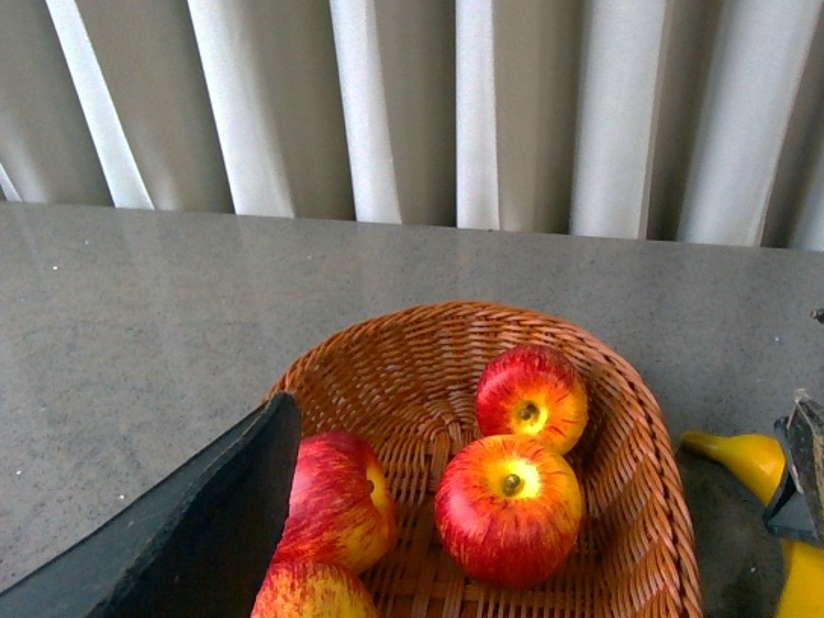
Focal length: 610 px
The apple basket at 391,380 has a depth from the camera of 425 millimeters.
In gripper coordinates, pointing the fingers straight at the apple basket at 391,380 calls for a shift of 73 millimeters left and 199 millimeters down.
